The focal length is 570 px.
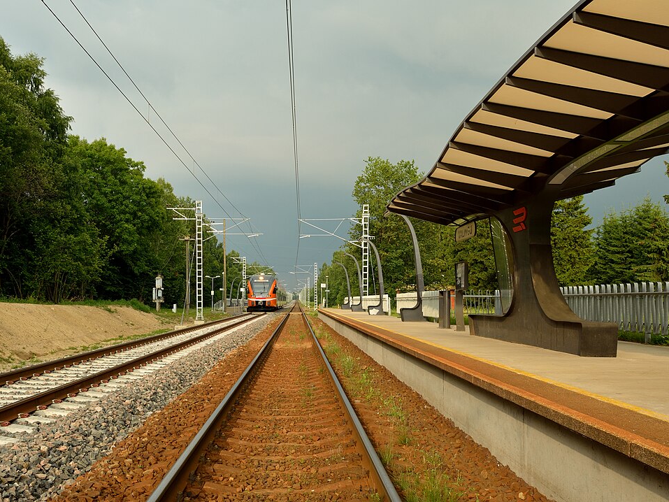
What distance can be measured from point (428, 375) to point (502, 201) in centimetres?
466

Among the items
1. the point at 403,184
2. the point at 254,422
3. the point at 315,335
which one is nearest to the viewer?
the point at 254,422

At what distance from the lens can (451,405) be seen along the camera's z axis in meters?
7.43

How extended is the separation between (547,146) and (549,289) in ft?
8.55

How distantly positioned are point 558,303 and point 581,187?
3425 millimetres

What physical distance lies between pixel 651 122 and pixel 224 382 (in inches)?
323

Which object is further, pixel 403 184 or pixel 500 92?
pixel 403 184

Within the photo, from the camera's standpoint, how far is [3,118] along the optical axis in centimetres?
3028

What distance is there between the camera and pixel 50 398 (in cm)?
866

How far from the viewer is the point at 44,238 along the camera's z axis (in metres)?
37.4

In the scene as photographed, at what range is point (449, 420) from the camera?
743cm

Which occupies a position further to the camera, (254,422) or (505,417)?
(254,422)

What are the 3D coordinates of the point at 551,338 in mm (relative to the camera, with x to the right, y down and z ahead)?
(3771, 1515, 10018)

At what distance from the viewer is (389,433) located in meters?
6.69

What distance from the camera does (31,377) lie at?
1134cm

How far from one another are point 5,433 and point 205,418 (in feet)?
7.65

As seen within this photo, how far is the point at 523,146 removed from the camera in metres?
9.78

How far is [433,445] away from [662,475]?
317cm

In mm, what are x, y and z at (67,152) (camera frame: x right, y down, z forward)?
(-20489, -7534, 43677)

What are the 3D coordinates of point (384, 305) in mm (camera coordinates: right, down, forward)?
(3031, 3312, 35042)

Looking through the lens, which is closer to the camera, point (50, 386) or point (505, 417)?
point (505, 417)

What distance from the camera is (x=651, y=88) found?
22.9 feet

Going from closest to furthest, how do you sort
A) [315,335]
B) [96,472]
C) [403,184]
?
[96,472] < [315,335] < [403,184]
